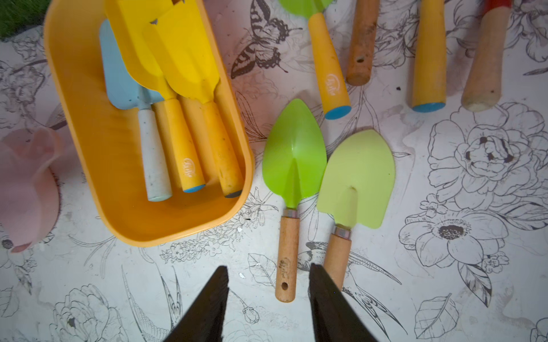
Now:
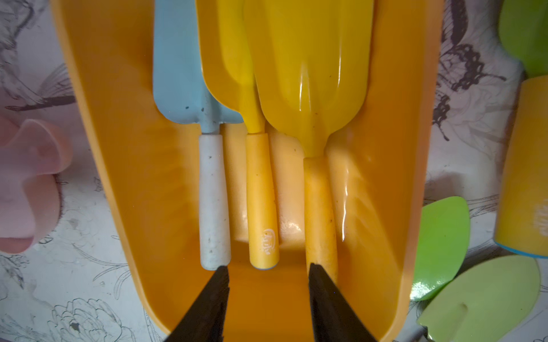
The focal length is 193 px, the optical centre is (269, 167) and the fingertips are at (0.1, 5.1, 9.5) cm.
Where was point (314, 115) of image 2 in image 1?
[202, 80]
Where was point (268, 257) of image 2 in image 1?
[191, 179]
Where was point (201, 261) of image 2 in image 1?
[147, 195]
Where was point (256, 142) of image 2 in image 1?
[169, 103]
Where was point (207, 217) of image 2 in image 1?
[147, 161]
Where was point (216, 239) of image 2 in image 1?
[154, 175]
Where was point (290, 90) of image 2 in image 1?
[184, 70]
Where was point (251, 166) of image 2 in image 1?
[169, 120]
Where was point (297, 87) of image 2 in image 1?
[187, 67]
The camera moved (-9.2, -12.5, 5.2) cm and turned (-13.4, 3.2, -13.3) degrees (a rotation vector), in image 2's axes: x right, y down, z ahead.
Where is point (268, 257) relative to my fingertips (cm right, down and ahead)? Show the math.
Same point in image 1: (191, 179)
Lens distortion: small
Corrected for the turn = (191, 179) rotated by (13.4, -3.2, 13.3) degrees = (181, 113)
Disparity in y = 113 − 257 = -144 px
Pixels from centre = 113 − 167 = -54 px
Depth = (focal length × move down − pixels from centre × move ahead) ÷ disparity = (193 × (-12.5) − (-54) × 5.2) ÷ (-144) = (-2412.5 − (-280.8)) ÷ (-144) = -2131.7 ÷ (-144) = 14.8 cm
Right of the camera ≈ -0.1 cm
Down from the camera ≈ 6.4 cm
From the fingertips = (right, down, depth) − fingertips = (-0.1, 6.4, 14.8) − (0.1, 5.1, 9.5) = (-0.2, 1.3, 5.3) cm
Between the fingers? no
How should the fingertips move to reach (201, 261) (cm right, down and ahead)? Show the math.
Same point in image 1: (147, 195)
Lens distortion: small
Corrected for the turn = (147, 195) rotated by (13.4, -3.2, 13.3) degrees = (132, 119)
Disparity in y = 119 − 261 = -142 px
Pixels from centre = 119 − 167 = -48 px
Depth = (focal length × move down − pixels from centre × move ahead) ÷ disparity = (193 × (-12.5) − (-48) × 5.2) ÷ (-142) = (-2412.5 − (-249.6)) ÷ (-142) = -2162.9 ÷ (-142) = 15.2 cm
Right of the camera ≈ -5.4 cm
Down from the camera ≈ 6.9 cm
From the fingertips = (right, down, depth) − fingertips = (-5.4, 6.9, 15.2) − (0.1, 5.1, 9.5) = (-5.5, 1.8, 5.7) cm
Between the fingers? no
